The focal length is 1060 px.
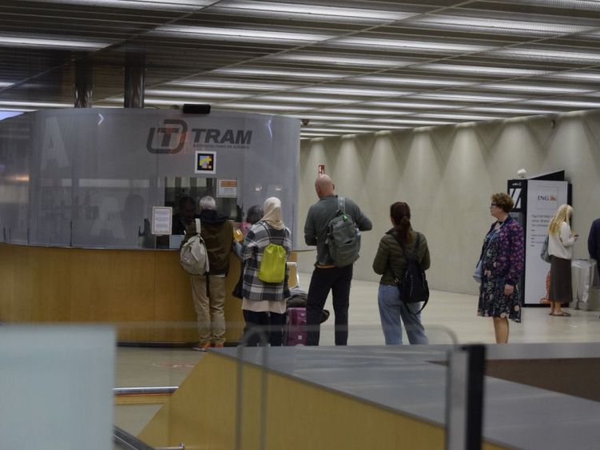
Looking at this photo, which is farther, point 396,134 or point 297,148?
point 396,134

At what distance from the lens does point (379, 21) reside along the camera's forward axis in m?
10.0

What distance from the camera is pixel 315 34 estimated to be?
428 inches

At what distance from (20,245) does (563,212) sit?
8075 millimetres

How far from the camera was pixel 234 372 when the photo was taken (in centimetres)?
397

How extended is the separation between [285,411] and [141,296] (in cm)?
738

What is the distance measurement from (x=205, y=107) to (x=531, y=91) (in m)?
6.00

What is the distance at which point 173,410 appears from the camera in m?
5.31

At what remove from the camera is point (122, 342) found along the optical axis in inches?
135

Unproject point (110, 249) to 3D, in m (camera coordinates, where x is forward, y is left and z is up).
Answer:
(11.03, 1.96, -0.26)

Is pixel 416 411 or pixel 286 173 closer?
pixel 416 411

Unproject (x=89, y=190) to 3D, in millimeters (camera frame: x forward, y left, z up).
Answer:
(11230, 2226, 363)

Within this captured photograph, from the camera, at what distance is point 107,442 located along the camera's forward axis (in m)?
3.47

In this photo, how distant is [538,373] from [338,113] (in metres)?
15.4

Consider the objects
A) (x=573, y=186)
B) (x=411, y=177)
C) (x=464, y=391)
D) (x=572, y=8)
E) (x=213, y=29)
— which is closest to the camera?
(x=464, y=391)

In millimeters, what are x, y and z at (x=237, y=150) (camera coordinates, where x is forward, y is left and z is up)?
(11171, 657, 783)

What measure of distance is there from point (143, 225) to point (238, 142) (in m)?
1.32

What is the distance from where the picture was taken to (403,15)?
9696 millimetres

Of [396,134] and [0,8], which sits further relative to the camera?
[396,134]

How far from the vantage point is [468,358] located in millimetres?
2957

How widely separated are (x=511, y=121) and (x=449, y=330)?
16725 mm

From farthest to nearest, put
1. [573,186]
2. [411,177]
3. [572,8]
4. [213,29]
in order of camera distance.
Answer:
[411,177] → [573,186] → [213,29] → [572,8]

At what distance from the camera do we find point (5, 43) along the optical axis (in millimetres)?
12010
